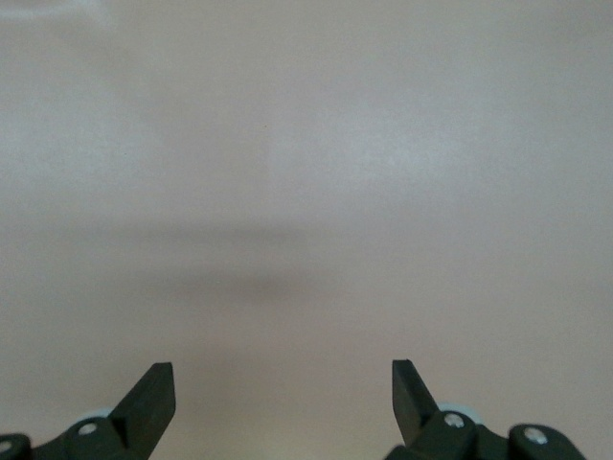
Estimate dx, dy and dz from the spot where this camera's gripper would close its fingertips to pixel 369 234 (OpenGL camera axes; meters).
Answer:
(0.111, 0.055, -0.450)

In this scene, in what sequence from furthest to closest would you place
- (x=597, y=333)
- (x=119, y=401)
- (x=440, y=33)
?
1. (x=119, y=401)
2. (x=597, y=333)
3. (x=440, y=33)

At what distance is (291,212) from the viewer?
61.9cm

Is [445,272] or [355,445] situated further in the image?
[355,445]

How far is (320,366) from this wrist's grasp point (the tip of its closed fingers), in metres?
0.518

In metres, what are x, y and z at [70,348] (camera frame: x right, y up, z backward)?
(-0.439, -0.215, -0.675)

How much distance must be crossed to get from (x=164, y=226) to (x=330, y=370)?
0.382m

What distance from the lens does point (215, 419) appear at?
0.676 meters

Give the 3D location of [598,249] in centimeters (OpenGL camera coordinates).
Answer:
(46.7, -2.9, -59.2)

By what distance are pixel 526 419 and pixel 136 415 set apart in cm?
72.9

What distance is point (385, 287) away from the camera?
62.4 centimetres

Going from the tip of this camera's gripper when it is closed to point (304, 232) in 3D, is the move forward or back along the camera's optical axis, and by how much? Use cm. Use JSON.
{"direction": "forward", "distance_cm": 45.8}

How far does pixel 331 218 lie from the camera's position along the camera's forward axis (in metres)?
0.615

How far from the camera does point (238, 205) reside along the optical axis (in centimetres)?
62.2

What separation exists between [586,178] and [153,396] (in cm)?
68.1

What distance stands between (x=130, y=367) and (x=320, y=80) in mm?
602

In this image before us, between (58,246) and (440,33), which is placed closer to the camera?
(440,33)

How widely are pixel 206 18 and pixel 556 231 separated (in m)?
0.655

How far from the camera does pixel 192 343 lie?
2.164ft

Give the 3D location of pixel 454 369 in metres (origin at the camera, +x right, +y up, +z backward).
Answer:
(0.251, -0.238, -0.635)

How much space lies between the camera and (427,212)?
23.72 inches

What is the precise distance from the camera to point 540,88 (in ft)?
1.854

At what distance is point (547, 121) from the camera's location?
571mm

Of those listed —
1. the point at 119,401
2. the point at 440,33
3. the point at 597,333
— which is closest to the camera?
the point at 440,33

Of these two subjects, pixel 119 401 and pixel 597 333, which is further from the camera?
pixel 119 401

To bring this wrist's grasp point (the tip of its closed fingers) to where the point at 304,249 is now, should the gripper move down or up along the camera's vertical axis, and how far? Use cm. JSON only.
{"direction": "up", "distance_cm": 2.9}

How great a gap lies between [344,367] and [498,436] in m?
0.570
